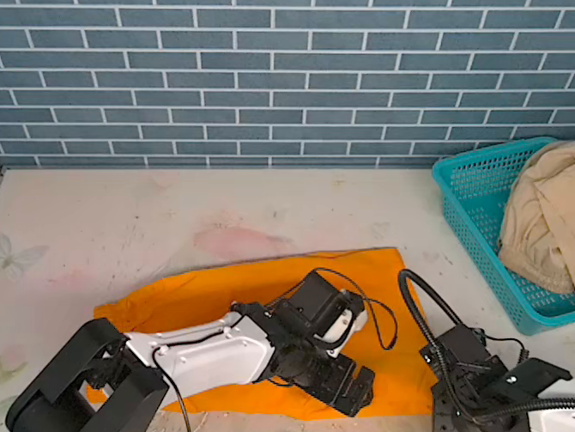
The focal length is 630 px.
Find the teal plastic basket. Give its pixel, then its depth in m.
(474, 185), 1.167 m
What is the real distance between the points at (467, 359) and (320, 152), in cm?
64.5
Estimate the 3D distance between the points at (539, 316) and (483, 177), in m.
0.329
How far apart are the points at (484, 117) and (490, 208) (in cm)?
17.3
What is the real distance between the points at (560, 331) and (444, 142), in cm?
42.3
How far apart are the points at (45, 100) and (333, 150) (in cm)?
55.3
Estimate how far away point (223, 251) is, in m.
1.123
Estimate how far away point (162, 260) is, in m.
1.107
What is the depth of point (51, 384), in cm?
52.2
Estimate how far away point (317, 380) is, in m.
0.815
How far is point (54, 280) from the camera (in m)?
1.093
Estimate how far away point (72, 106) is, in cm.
117.5
